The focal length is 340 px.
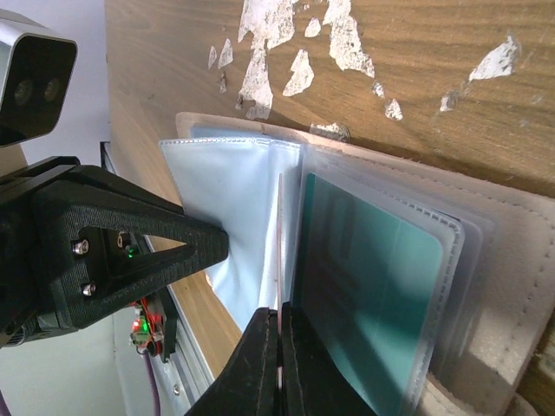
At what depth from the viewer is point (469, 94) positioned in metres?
0.07

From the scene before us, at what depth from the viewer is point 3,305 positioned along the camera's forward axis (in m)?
0.13

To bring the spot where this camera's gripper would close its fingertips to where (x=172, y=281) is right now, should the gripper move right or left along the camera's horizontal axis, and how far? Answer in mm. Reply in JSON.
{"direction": "left", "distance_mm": 51}

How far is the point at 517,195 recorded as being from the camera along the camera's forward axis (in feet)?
0.22

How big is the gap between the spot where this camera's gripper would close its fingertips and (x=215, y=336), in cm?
14.2

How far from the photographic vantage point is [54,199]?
131mm

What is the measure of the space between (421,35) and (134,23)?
1.035 ft

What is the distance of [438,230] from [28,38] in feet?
0.47

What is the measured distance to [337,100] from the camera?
0.10m

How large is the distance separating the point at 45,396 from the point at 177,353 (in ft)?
2.35

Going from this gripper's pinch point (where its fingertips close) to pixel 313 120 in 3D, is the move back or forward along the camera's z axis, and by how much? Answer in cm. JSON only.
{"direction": "forward", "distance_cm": 2.0}

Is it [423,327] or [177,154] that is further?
[177,154]

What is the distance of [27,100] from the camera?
0.426ft

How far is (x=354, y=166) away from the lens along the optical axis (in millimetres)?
99

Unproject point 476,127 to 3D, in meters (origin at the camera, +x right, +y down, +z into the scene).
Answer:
(0.042, -0.017, 0.071)

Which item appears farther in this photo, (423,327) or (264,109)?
(264,109)

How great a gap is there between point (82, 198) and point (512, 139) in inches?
5.72

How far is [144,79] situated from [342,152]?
26.4cm

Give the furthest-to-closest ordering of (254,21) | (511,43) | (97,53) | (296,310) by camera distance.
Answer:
(97,53) → (254,21) → (296,310) → (511,43)

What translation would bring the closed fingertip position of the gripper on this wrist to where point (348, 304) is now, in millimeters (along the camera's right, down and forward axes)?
(20, -4, 5)

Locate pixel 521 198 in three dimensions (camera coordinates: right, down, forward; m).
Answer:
(0.047, -0.002, 0.065)

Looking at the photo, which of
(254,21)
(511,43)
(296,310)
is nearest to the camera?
(511,43)

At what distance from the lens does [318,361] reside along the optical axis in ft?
0.21

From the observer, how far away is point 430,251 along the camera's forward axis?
0.253ft

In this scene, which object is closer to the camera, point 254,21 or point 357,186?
point 357,186

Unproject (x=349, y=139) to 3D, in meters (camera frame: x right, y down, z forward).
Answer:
(0.021, -0.021, 0.103)

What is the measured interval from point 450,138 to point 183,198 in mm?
113
